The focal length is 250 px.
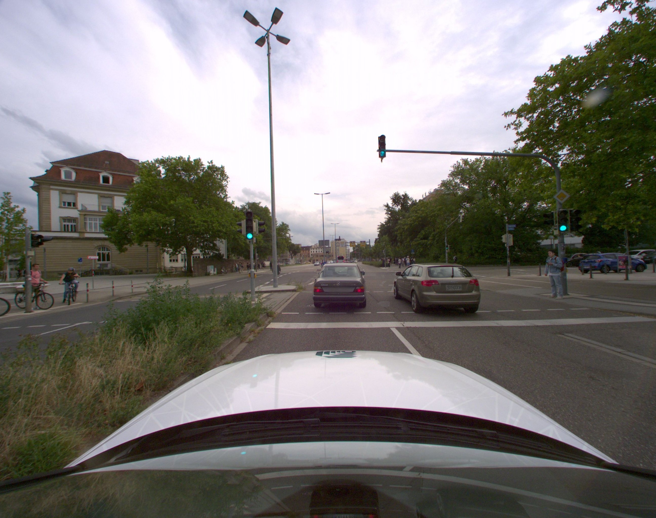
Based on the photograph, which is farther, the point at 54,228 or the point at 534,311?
the point at 54,228

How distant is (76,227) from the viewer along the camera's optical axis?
1561 inches

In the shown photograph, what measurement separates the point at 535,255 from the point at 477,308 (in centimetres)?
3407

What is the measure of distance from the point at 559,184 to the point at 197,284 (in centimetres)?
2719

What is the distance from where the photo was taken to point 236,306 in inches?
219

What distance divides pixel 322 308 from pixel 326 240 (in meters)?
32.4

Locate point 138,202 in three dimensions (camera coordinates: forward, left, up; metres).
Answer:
(28.96, 22.85, 6.44)

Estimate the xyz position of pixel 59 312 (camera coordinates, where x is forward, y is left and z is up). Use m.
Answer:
(9.82, 10.94, -2.16)

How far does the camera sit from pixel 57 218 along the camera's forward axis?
38.5 metres

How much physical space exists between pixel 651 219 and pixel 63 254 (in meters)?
60.8

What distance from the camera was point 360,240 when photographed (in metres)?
77.5

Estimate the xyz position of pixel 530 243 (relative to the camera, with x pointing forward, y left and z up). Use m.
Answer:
(32.16, -25.90, 1.84)

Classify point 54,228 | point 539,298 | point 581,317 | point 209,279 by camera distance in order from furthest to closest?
1. point 54,228
2. point 209,279
3. point 539,298
4. point 581,317

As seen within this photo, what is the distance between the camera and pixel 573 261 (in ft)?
86.7

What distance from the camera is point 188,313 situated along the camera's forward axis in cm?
433

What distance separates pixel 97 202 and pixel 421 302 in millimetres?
55054

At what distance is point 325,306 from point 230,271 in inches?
1494

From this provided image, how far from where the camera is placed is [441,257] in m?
38.9

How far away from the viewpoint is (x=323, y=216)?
39.7 m

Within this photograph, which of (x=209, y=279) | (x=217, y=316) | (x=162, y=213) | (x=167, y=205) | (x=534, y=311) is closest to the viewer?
(x=217, y=316)

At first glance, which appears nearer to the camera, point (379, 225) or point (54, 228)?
point (54, 228)

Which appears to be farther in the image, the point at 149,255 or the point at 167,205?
the point at 149,255

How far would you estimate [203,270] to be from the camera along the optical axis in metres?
32.2
